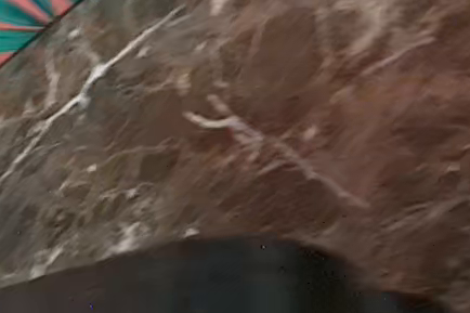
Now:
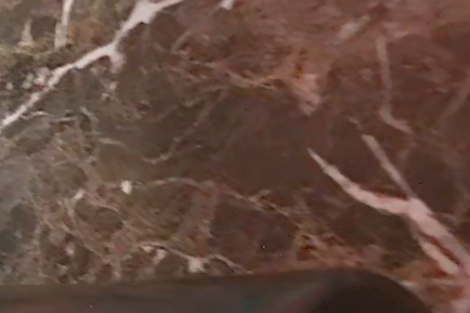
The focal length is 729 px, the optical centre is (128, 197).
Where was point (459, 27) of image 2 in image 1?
[246, 32]
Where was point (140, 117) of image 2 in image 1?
[98, 128]
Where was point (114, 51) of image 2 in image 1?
[82, 97]
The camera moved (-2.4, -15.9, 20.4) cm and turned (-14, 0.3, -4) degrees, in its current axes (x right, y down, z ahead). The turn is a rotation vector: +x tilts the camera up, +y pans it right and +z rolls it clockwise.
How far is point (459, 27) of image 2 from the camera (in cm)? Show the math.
Same point in image 1: (246, 32)
Lens distortion: small, but non-square pixels can throw off triangulation
Depth ≈ 24.6 cm
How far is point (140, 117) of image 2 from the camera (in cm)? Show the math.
Same point in image 1: (98, 128)
Lens distortion: small, but non-square pixels can throw off triangulation
Depth ≈ 35.9 cm
